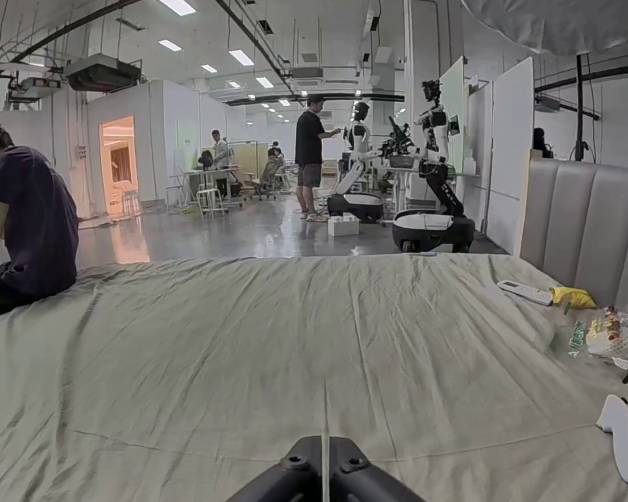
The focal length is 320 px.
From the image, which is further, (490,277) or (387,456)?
(490,277)

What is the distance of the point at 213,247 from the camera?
3.444 m

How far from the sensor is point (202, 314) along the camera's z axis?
0.646 m

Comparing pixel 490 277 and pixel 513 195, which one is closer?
pixel 490 277

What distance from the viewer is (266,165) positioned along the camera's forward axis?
21.705 feet

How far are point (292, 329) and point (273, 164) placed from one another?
6405mm

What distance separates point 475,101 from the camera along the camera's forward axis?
342.3cm

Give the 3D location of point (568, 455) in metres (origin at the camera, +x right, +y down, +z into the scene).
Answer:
(0.301, 0.226, 0.243)

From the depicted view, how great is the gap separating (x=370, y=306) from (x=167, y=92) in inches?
296.40

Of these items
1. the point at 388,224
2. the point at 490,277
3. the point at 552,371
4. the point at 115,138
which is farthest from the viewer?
the point at 115,138

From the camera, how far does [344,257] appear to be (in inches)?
40.07

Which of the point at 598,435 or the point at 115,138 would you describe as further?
the point at 115,138

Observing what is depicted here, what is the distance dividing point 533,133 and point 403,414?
102.17 inches

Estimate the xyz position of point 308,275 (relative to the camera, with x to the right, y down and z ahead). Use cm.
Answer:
(-1.5, 6.4, 85.9)

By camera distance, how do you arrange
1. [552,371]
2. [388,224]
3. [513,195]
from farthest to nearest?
[388,224] → [513,195] → [552,371]

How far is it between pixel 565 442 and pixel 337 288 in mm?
573

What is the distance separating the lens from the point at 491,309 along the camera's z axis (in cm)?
61.4

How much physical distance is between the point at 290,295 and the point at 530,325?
0.523 metres

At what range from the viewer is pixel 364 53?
6.569 metres

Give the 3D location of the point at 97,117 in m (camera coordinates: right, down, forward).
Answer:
(-5.117, -3.389, 6.279)

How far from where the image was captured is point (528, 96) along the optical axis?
6.698ft

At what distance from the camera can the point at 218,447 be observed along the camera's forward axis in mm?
307

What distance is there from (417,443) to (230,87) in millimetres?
8174
